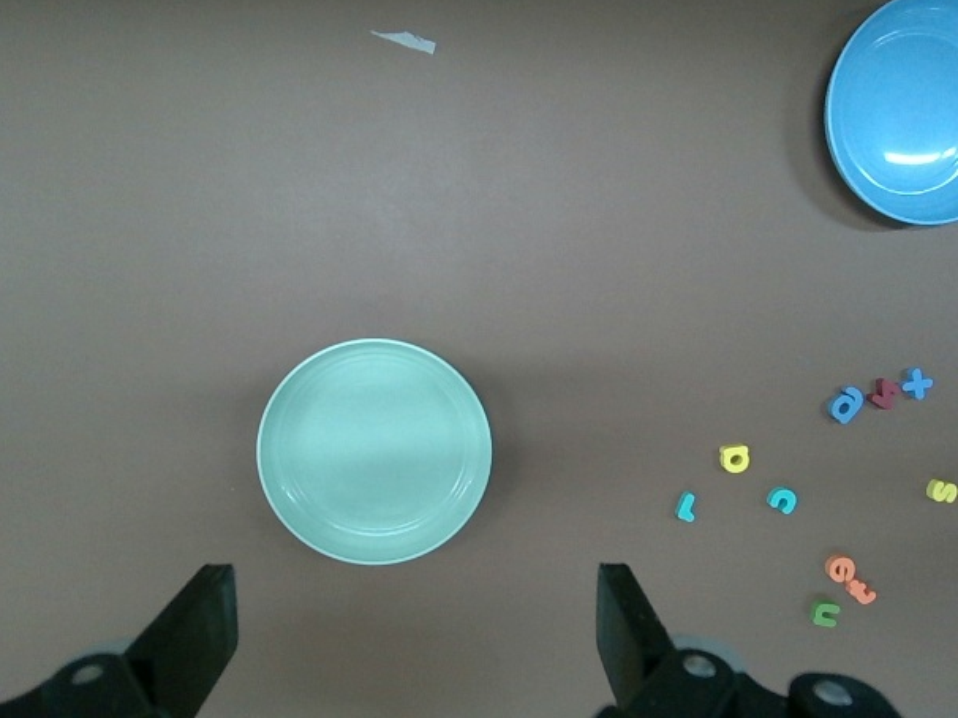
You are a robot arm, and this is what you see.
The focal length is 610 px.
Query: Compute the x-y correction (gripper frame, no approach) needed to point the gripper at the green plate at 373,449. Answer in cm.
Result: 6.4 cm to the left and 6.3 cm down.
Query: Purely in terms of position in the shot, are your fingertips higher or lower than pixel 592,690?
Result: Higher.
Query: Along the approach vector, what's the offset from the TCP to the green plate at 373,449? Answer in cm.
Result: 37.2 cm.
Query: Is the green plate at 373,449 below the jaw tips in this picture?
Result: No.
